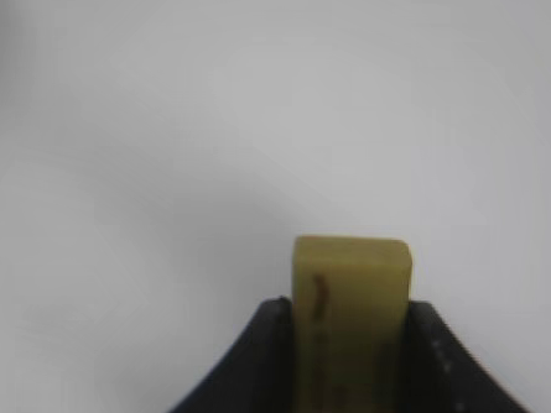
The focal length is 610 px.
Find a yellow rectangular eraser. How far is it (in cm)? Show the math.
Position in the image: (352, 282)
Opposite edges: (295, 327), (402, 331)
Size in pixels = sqrt((402 - 295)^2 + (331 - 327)^2) = 107 px
Real size ≈ 1.9 cm
Distance from the camera = focal length * real size / size in pixels = 610 * 1.9 / 107 = 10.8 cm
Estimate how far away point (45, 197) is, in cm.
23.9
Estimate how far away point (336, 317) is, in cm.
10.6
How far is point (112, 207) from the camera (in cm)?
24.3
